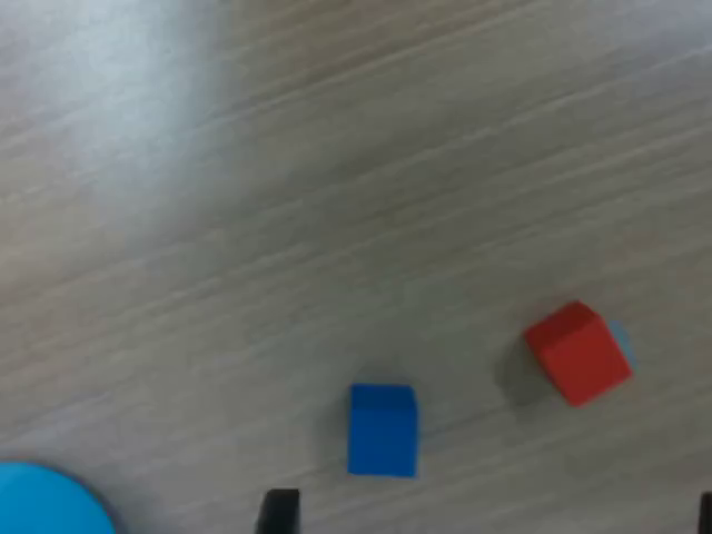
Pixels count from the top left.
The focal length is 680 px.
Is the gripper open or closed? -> The gripper looks open, with its two dark fingertips set well apart.
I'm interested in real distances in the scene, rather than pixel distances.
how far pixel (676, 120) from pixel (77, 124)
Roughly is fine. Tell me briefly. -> Pixel (676, 120) and pixel (77, 124) are 0.22m apart.
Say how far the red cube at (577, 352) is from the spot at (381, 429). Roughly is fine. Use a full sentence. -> The red cube at (577, 352) and the spot at (381, 429) are 0.08m apart.
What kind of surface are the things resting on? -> They are on a flat, greyish-brown surface with a streaky grain pattern.
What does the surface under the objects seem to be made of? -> Wood or wood-look laminate
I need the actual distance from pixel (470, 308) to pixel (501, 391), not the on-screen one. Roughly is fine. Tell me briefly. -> Going straight from pixel (470, 308) to pixel (501, 391) covers 0.04m.
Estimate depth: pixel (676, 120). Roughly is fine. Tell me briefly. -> The camera sees pixel (676, 120) at a depth of 0.26m.
